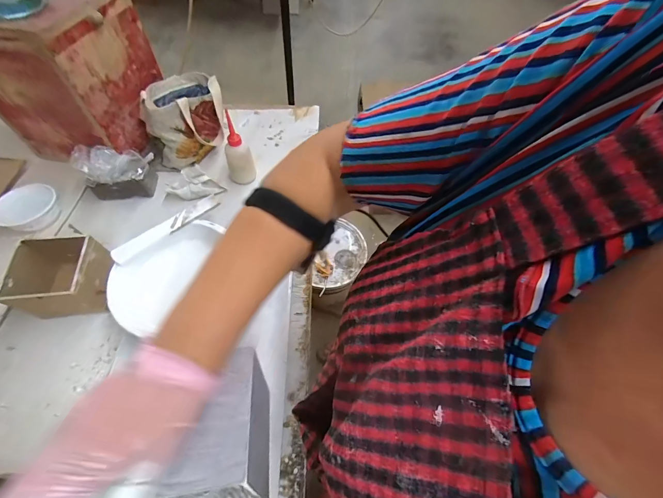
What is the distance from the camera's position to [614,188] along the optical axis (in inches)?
4.94

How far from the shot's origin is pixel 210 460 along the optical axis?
22.5cm

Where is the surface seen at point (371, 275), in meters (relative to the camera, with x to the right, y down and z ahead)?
(0.033, 0.022, 0.248)

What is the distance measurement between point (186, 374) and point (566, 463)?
0.218 m

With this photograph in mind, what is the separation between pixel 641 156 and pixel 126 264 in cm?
63.1

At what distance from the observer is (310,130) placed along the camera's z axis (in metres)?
0.830

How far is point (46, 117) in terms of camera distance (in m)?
0.630

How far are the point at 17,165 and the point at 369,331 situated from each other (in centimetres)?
95.4

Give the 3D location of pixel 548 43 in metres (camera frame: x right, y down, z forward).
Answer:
(0.106, -0.100, 0.148)

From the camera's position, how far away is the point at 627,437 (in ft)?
0.379

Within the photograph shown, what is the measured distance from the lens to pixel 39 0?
20.51 inches

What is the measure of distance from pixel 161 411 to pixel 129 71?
775mm

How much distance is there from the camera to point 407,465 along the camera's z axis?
0.539 ft

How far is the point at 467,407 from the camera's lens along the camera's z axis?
0.158 meters

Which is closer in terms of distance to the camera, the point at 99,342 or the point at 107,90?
the point at 99,342

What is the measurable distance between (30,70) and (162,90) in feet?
0.787

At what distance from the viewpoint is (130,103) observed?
27.29 inches

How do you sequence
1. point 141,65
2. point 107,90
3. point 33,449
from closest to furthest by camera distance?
1. point 33,449
2. point 107,90
3. point 141,65

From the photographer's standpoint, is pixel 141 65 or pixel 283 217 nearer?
pixel 283 217

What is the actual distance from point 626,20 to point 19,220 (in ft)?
2.955

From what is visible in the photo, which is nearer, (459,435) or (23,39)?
(459,435)

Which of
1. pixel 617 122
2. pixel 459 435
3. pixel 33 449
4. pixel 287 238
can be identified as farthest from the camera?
pixel 33 449

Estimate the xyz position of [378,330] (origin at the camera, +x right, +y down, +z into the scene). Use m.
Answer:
(0.033, 0.058, 0.214)
